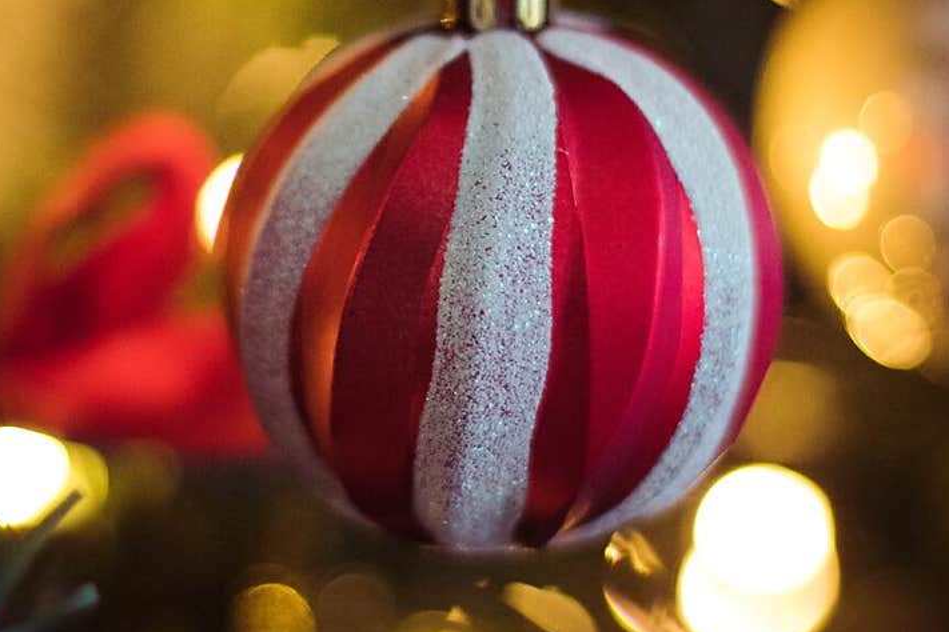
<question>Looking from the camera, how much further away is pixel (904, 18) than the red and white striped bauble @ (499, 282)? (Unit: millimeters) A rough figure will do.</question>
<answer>The distance from the camera to pixel (904, 18) exceeds that to the red and white striped bauble @ (499, 282) by 117 millimetres.</answer>
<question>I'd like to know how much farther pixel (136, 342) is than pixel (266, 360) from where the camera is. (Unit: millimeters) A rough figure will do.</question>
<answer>From the viewpoint, pixel (136, 342) is farther than pixel (266, 360) by approximately 84 millimetres.</answer>
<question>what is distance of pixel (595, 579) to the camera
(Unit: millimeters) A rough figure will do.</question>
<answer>Pixel (595, 579) sits 281 millimetres from the camera.</answer>
